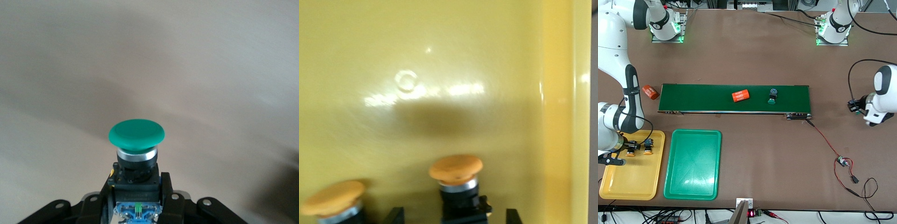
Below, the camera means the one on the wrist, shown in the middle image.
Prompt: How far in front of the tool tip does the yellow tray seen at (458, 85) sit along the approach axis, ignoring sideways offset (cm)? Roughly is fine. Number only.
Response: 2

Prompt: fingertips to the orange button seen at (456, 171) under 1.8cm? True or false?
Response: false

